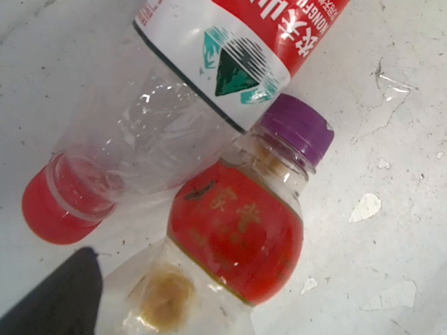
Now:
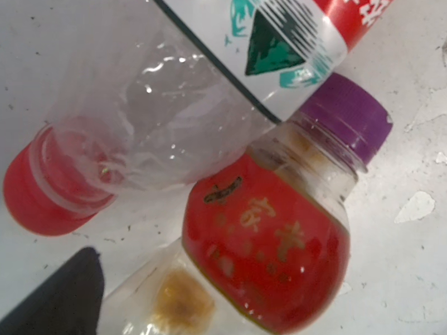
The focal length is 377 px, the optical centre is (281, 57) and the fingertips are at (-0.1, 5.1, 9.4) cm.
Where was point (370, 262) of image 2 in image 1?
[331, 259]
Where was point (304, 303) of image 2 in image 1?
[269, 273]
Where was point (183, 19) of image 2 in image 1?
[169, 58]
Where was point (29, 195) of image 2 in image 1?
[46, 208]
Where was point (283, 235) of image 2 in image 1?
[243, 212]
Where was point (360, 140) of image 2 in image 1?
[308, 146]
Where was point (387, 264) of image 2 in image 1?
[346, 259]
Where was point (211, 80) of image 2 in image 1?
[190, 102]
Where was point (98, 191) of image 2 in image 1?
[104, 201]
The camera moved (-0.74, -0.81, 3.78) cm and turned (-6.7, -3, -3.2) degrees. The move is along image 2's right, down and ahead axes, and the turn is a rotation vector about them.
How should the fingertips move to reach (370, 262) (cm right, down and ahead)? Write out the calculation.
Same point in image 1: (331, 259)
Lens distortion: small
Corrected for the turn = (331, 259) rotated by (6.7, 3, 3.2) degrees = (338, 209)
Parallax in y = 209 - 262 = -53 px
Pixels from centre = 209 - 57 = 152 px
Depth = (focal length * move down - pixels from centre * move ahead) / parallax = (377 * (-0.81) - 152 * 3.78) / (-53) = (-305.37 - 574.56) / (-53) = -879.93 / (-53) = 16.6 cm
Right of the camera ≈ 3.9 cm
Down from the camera ≈ 8.5 cm
Offset = (right, down, depth) - fingertips = (3.9, 8.5, 16.6) - (-0.1, 5.1, 9.4) = (4.0, 3.4, 7.2) cm
Is that point where the fingertips would close? no
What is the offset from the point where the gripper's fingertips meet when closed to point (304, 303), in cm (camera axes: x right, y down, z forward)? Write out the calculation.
Same point in image 1: (269, 273)
Lens distortion: small
Corrected for the turn = (269, 273) rotated by (6.7, 3, 3.2) degrees = (279, 217)
Parallax in y = 217 - 303 = -86 px
Pixels from centre = 217 - 57 = 160 px
Depth = (focal length * move down - pixels from centre * move ahead) / parallax = (377 * (-0.81) - 160 * 3.78) / (-86) = (-305.37 - 604.8) / (-86) = -910.17 / (-86) = 10.6 cm
Right of the camera ≈ 0.7 cm
Down from the camera ≈ 6.5 cm
Offset = (right, down, depth) - fingertips = (0.7, 6.5, 10.6) - (-0.1, 5.1, 9.4) = (0.8, 1.4, 1.2) cm
Is that point where the fingertips would close? maybe
